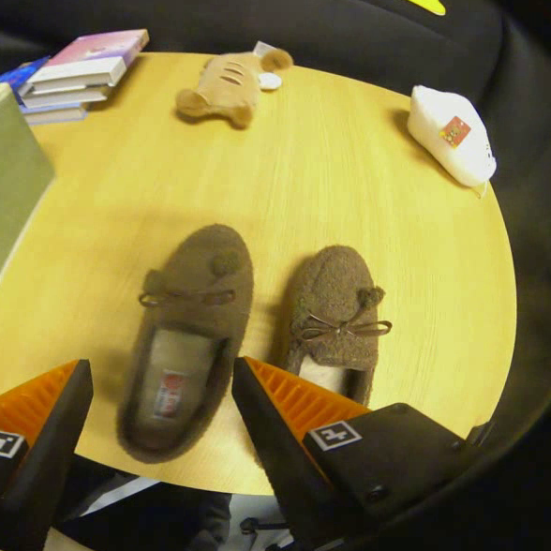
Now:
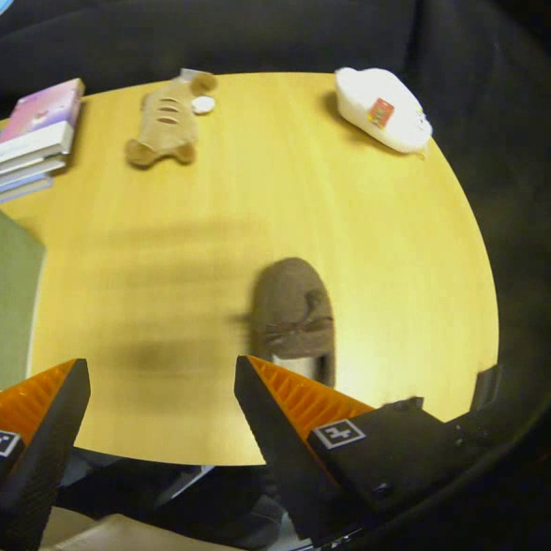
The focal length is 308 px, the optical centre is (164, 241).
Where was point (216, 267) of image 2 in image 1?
[250, 241]
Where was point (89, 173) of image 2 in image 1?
[129, 114]
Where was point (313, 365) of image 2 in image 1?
[341, 381]
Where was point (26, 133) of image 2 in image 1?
[76, 61]
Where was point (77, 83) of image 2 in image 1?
[142, 34]
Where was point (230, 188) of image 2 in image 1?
[283, 163]
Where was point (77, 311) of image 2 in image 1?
[64, 254]
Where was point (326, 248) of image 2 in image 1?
[375, 253]
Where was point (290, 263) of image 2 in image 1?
[343, 251]
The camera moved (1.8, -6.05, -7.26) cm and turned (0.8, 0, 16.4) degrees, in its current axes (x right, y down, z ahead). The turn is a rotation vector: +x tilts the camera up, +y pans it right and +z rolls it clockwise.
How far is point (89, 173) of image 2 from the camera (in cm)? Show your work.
In image 1: (129, 114)
Lens distortion: too large to triangulate
Estimated depth ≈ 54.0 cm
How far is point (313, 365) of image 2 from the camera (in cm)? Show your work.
In image 1: (341, 381)
Lens distortion: too large to triangulate
Estimated depth ≈ 25.8 cm
